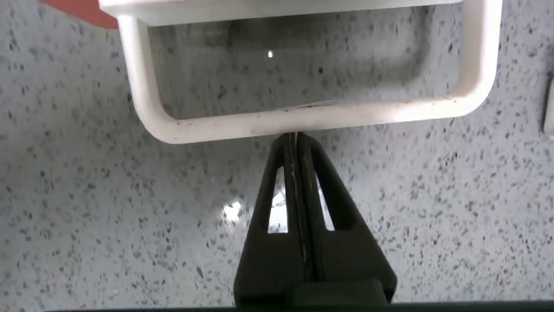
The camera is 0.16 m above the work surface.
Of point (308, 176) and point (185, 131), point (185, 131) is lower.
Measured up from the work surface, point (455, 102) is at 0.04 m.
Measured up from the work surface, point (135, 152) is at 0.00 m.
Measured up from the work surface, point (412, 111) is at 0.04 m.
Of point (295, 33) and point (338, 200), point (295, 33) is lower.
